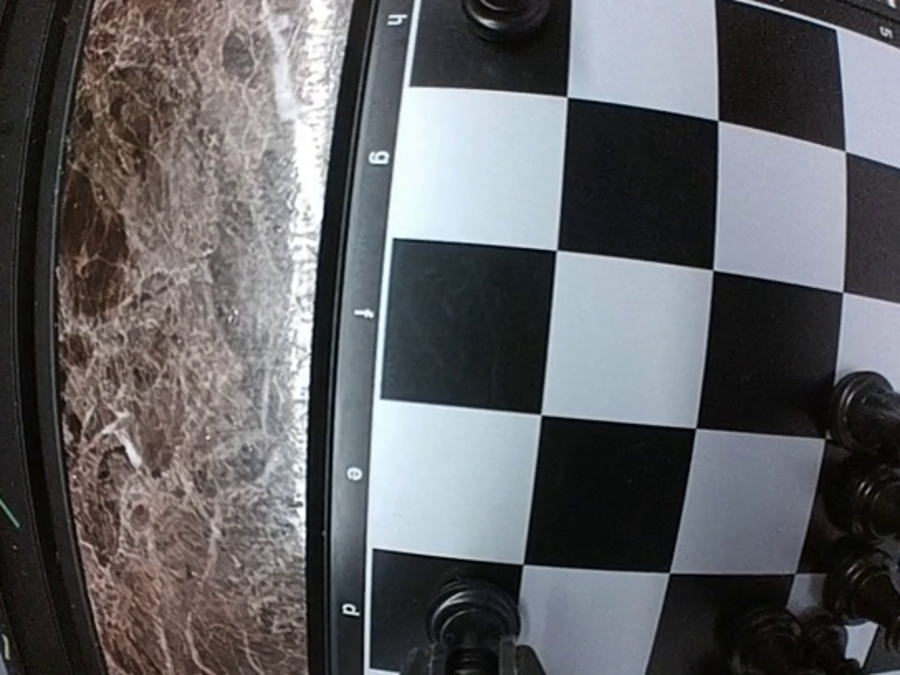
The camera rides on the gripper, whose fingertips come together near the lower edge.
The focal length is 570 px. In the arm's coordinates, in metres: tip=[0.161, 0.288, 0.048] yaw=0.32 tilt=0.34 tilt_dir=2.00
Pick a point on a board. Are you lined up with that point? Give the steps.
Board: at (629, 230)
Where the gripper would land: (475, 616)
Gap right in the image ~ 0.031 m
Gap up in the image ~ 0.079 m
Image right, in the arm's axes = (cos(yaw), sin(yaw)) = (cos(0.32), sin(0.32)) = (0.949, 0.315)
Image up, in the arm's axes = (-sin(yaw), cos(yaw)) = (-0.315, 0.949)
Move = gap right * image right + gap up * image up = 0.031 * (0.949, 0.315) + 0.079 * (-0.315, 0.949) = (0.005, 0.085) m
Goal = tip + move = (0.161, 0.288) + (0.005, 0.085) = (0.166, 0.373) m
Distance to move = sqrt(0.005**2 + 0.085**2) = 0.085 m
Lined up (within 0.02 m)? 0.085 >= 0.02, so no
